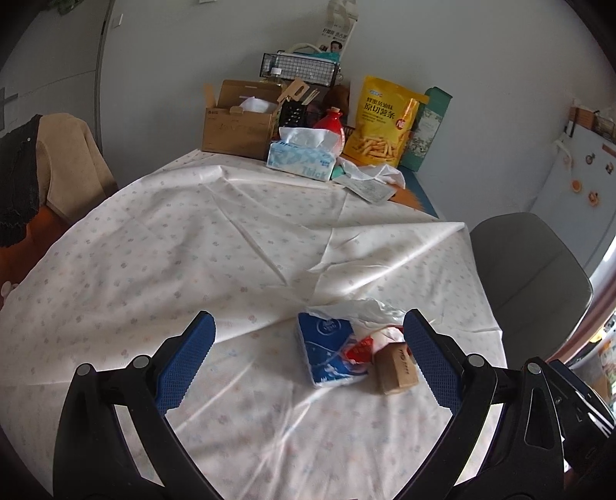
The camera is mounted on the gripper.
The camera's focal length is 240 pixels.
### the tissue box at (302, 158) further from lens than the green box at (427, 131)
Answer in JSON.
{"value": false}

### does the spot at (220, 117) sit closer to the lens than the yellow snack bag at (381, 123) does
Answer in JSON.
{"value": true}

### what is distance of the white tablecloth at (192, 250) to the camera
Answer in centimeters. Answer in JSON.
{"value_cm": 26.6}

